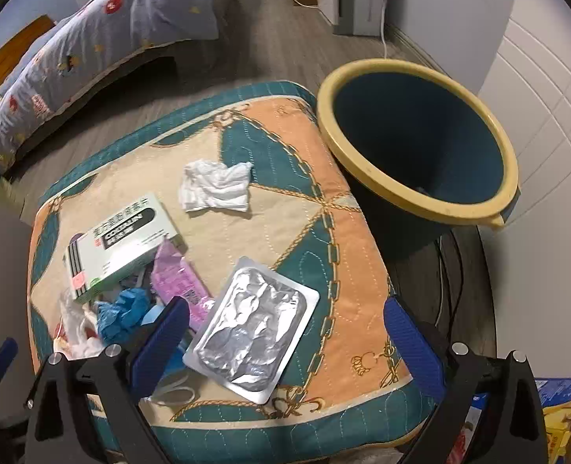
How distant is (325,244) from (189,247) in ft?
0.408

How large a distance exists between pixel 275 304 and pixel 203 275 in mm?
75

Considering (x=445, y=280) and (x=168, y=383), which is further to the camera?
(x=445, y=280)

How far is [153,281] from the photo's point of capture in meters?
0.175

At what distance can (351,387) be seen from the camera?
146 mm

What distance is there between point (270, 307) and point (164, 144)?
0.782ft

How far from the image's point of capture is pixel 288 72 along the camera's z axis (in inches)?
26.74

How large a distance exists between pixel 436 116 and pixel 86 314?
0.540m

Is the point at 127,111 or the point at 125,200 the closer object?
the point at 125,200

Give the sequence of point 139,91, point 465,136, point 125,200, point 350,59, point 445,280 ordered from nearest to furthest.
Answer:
point 125,200 → point 465,136 → point 445,280 → point 350,59 → point 139,91

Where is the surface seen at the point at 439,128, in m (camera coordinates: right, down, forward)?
(0.250, -0.168, 0.308)

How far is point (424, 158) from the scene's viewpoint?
37.7 centimetres

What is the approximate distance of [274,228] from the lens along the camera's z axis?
0.672 feet

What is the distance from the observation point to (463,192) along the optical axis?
0.977ft

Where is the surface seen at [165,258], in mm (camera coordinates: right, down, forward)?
(-100, 22, 183)

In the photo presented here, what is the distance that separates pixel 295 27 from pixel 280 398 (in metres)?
1.336

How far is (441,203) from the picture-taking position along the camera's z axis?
6.74 inches

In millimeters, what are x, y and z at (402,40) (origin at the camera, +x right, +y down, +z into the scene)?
(494, -811, 688)

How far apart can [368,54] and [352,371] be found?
1013 mm

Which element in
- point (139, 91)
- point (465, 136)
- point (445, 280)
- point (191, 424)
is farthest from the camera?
point (139, 91)

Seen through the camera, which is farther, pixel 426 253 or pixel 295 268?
pixel 426 253

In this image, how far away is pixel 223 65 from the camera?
2.452 feet

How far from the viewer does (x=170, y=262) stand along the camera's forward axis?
184 millimetres
